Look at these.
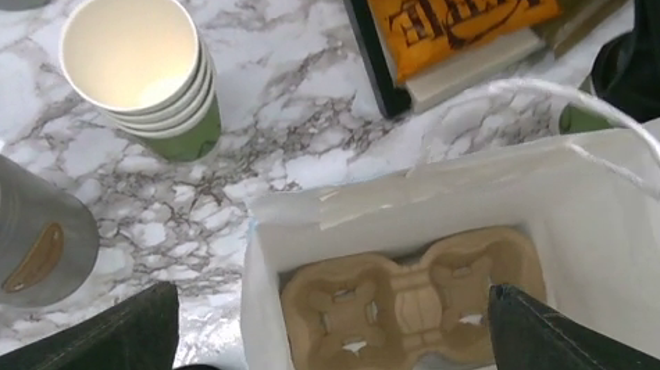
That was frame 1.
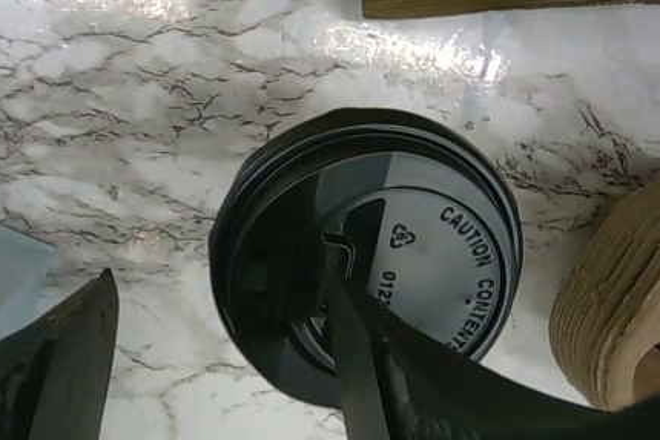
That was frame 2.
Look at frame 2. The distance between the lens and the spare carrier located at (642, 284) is 8 in.
